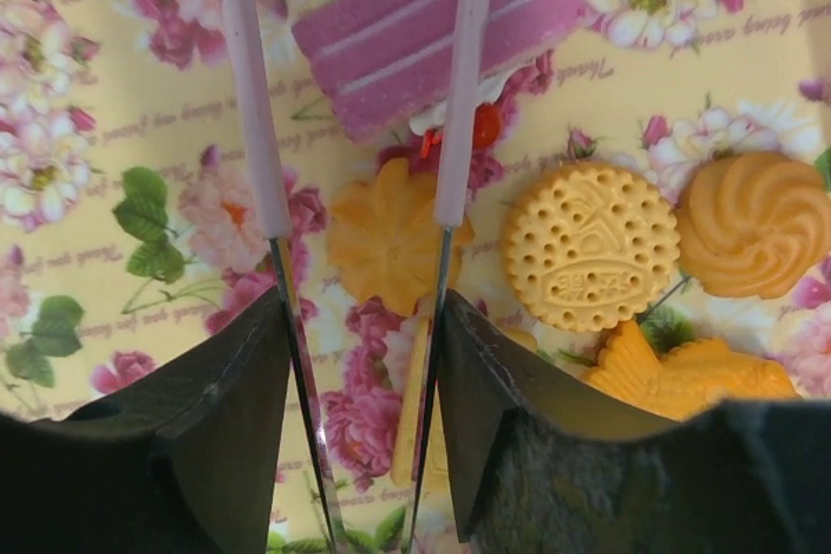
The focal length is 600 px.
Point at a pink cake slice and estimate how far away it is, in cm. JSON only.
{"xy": [374, 40], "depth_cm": 14.4}
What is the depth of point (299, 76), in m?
0.171
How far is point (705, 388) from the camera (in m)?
0.165
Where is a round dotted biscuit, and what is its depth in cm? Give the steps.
Position in the image: (590, 236)
Opposite edges: (521, 303), (656, 192)
Size in the image = √((656 - 521)² + (303 - 192)²) = 175 px
Physical size ≈ 4.6 cm
Distance = focal length · physical size / size in the image = 600 · 4.6 / 175 = 15.8 cm
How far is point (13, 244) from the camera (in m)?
0.189
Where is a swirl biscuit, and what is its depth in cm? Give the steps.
Position in the image: (758, 213)
Opposite edges: (751, 152), (763, 298)
Size in the image = √((763 - 751)² + (298 - 152)²) = 146 px
Physical size ≈ 4.0 cm
Distance = focal length · physical size / size in the image = 600 · 4.0 / 146 = 16.4 cm
